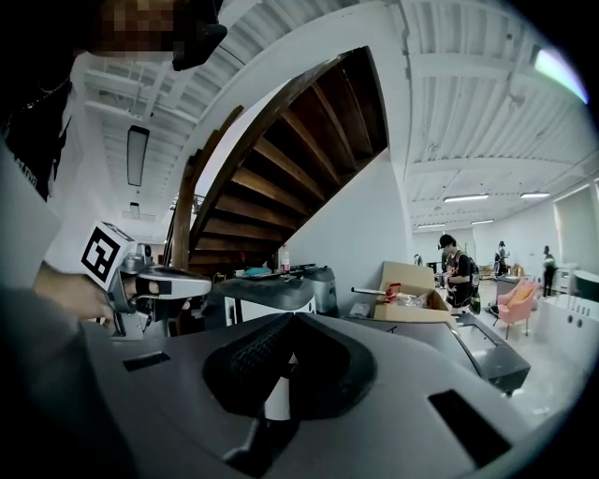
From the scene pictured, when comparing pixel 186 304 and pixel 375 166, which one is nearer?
pixel 186 304

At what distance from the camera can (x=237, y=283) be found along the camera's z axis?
751mm

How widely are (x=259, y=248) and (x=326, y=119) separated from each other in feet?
5.45

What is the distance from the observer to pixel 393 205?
1.42m

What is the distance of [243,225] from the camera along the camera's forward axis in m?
1.49

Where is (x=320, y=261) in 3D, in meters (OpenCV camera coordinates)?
(0.315, 0.256, 1.816)

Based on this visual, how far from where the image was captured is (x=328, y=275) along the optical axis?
1354mm

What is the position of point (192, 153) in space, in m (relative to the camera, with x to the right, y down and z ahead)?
(-1.144, -0.971, 1.191)

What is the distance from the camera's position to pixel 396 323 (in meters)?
0.58

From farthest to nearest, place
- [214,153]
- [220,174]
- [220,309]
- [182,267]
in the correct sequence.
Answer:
1. [182,267]
2. [214,153]
3. [220,174]
4. [220,309]

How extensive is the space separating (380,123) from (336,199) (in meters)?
1.02

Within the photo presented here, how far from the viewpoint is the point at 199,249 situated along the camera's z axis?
1267 millimetres

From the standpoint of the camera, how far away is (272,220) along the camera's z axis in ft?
5.11

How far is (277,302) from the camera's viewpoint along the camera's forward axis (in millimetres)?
617

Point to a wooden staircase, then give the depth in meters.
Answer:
(282,160), 1.044 meters

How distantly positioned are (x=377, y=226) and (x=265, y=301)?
147.8cm

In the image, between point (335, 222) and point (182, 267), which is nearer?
point (182, 267)

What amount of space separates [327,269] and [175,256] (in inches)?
58.57

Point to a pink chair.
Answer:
(517, 298)
